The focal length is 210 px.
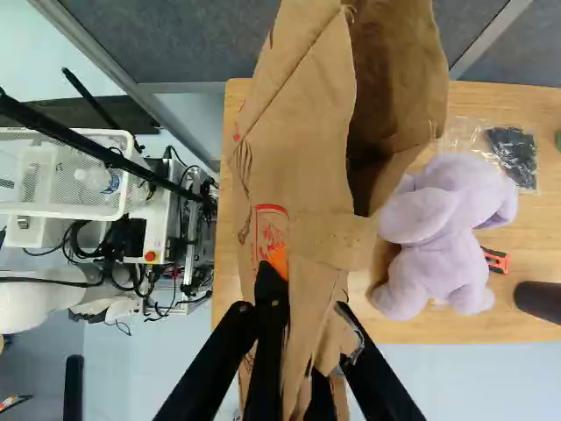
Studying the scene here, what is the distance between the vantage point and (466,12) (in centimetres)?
36.9

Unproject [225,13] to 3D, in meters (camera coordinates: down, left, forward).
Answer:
(-0.393, 0.117, 0.388)

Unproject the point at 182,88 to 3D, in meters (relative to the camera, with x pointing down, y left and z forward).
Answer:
(-0.370, 0.292, 0.580)

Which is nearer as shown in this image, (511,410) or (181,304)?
(181,304)

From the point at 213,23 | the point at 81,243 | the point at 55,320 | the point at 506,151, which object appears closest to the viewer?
the point at 213,23

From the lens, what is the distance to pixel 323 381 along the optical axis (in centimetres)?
8.8

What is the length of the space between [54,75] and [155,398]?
2.09m

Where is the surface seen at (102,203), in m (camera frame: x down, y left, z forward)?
(-0.051, 0.541, 0.606)

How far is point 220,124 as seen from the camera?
0.79 meters

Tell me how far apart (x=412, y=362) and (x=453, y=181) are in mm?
1160

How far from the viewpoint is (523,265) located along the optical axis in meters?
0.44

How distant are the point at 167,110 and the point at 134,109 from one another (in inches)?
32.62

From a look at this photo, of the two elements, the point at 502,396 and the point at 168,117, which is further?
the point at 502,396

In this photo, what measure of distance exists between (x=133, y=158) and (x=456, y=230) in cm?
66.3

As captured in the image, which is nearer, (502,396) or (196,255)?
(196,255)

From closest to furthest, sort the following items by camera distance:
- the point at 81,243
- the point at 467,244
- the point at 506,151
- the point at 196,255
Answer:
the point at 467,244 → the point at 506,151 → the point at 81,243 → the point at 196,255

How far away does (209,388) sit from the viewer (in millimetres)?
88

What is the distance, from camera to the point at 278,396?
8.5cm

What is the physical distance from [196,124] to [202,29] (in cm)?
41.0

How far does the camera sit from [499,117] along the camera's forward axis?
479mm

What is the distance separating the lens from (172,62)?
1.636 feet

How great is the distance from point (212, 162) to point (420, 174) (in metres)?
1.00

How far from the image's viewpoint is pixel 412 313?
387mm
